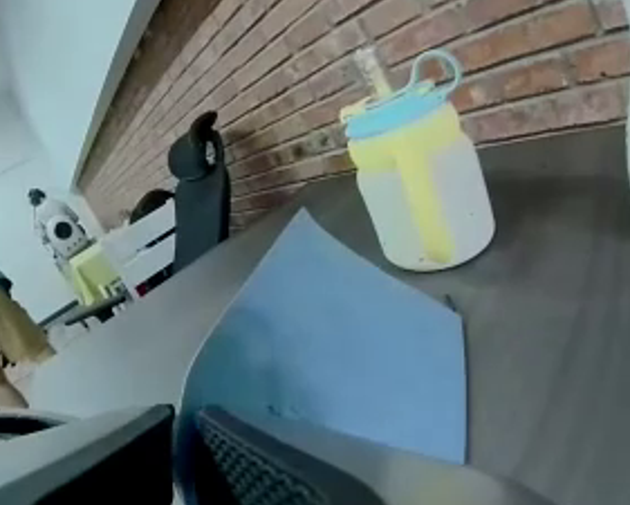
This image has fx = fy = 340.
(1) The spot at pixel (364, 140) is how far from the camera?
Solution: ~31.7 cm
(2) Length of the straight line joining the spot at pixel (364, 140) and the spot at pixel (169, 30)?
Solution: ~97.8 cm
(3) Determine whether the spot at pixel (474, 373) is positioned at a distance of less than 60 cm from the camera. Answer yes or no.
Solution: yes
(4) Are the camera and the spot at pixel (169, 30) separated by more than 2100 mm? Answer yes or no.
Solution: no
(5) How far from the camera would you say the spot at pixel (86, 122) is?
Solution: ~152.9 cm
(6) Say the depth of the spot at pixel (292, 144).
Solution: ~89.5 cm
